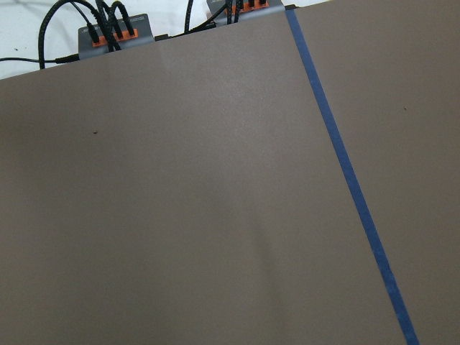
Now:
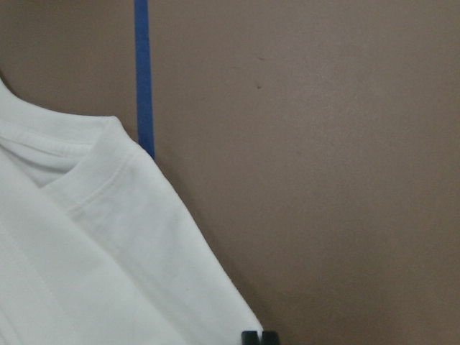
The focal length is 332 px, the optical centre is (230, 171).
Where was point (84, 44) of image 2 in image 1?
out of view
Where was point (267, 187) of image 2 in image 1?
out of view
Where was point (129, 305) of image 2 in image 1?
out of view
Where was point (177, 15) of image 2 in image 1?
out of view
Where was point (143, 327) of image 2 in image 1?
out of view
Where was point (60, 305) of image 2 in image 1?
out of view
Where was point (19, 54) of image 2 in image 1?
out of view
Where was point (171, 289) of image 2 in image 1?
out of view
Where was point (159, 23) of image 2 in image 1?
out of view
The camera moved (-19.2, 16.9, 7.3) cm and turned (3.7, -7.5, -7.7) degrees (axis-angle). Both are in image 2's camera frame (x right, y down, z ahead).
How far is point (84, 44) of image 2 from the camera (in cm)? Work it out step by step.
Same point in image 1: out of view, so can't triangulate
Depth by eye: about 23.1 cm
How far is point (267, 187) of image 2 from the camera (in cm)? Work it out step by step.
Same point in image 1: out of view, so can't triangulate
Depth by eye: about 19.0 cm
